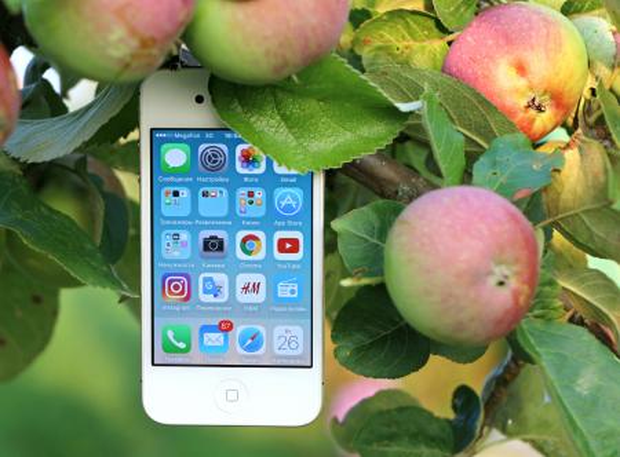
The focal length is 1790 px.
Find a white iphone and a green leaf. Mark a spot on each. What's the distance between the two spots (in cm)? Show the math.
White iphone: at (223, 270), depth ≈ 62.6 cm
Green leaf: at (310, 116), depth ≈ 56.3 cm
Gap in the image plane ≈ 5.9 cm
Depth gap = 62.6 - 56.3 = 6.3 cm
Total distance = √(gap in the image plane² + depth gap²) = √(5.9² + 6.3²) = 8.6 cm
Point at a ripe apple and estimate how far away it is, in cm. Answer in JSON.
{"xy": [462, 266], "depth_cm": 50.6}
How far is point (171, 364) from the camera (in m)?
0.642
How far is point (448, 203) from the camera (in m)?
0.515
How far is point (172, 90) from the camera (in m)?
0.611
